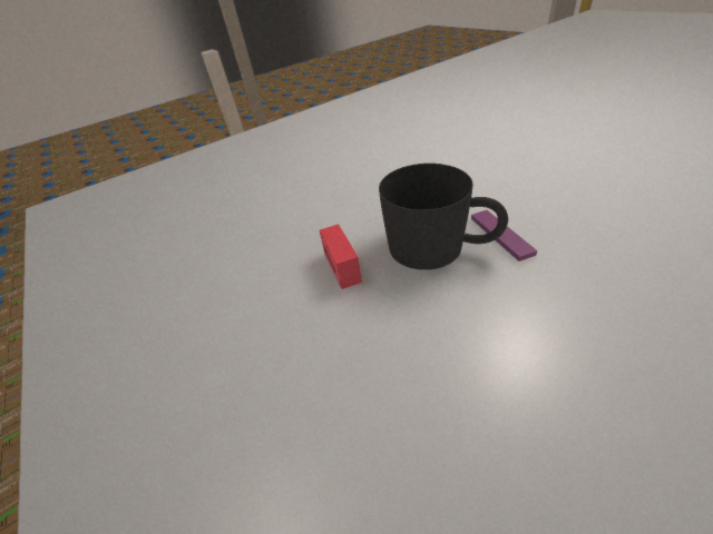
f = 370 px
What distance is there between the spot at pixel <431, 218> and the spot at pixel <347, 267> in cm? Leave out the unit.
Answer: 9.7
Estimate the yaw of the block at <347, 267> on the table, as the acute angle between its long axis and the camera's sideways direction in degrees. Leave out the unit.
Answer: 70
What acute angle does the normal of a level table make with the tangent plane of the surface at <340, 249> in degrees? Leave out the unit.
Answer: 90
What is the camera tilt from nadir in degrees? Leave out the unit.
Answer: 49
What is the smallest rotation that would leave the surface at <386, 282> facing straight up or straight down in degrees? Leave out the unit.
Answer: 0
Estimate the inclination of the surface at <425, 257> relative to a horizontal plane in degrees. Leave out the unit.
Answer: 85
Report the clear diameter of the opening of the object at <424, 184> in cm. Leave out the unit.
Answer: 9.3
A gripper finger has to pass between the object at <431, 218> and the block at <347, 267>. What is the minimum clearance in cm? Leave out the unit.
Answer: 4.2
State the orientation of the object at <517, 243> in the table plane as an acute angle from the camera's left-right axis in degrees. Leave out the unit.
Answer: 70
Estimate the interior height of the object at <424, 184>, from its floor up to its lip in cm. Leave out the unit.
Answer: 7.3
